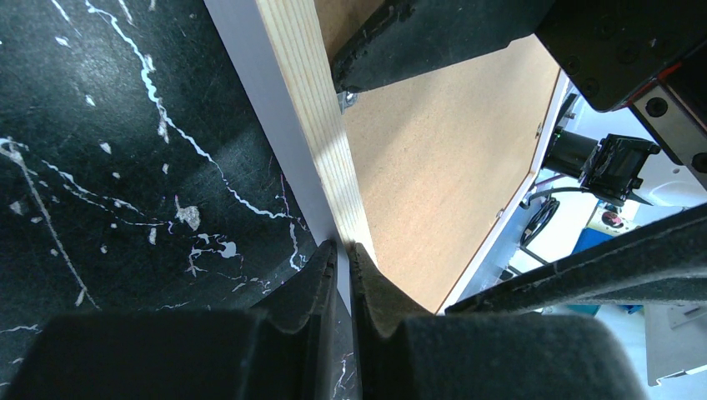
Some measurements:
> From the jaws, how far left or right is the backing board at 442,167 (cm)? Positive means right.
+6.0
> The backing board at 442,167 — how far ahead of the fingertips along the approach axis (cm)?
7.4
